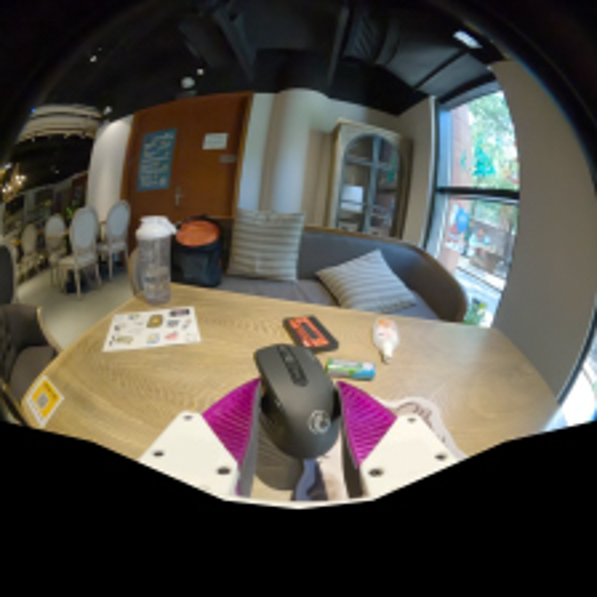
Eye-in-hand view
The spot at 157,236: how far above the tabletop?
17.9 centimeters
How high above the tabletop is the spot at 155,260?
12.2 centimeters
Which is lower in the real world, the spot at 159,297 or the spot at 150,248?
the spot at 159,297
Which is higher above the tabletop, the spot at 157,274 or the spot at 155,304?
the spot at 157,274
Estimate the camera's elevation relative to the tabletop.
27.4 centimeters
